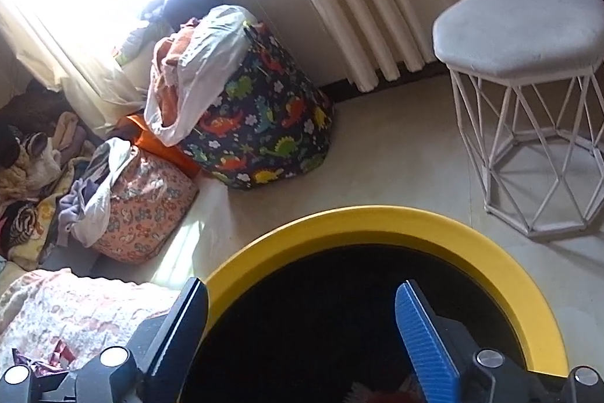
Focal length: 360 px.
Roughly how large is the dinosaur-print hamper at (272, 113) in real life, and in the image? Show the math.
Actual span ≈ 49.2 cm
Opposite edges: (231, 186), (298, 68)
Span in the image = √((298 - 231)² + (186 - 68)²) = 136 px
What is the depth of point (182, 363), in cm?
8.8
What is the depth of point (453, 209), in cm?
84.2
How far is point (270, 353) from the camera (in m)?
0.279
